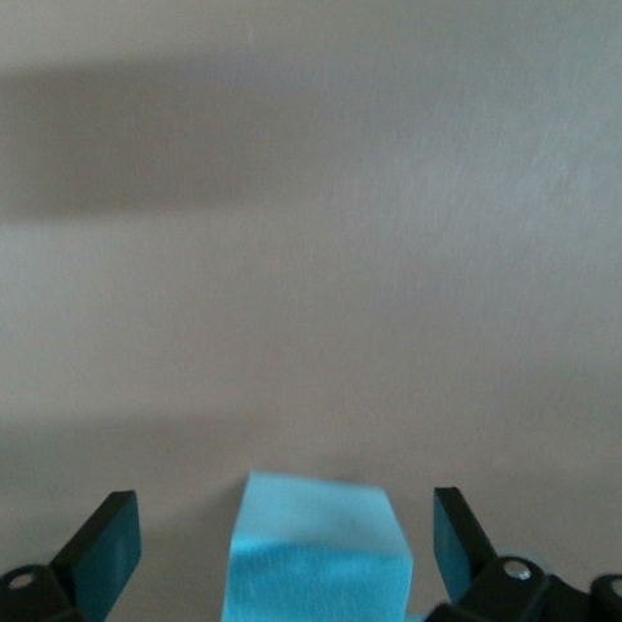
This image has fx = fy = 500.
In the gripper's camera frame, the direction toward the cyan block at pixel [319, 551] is down.
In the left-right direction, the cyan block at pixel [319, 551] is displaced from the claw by 1 centimeter to the right.
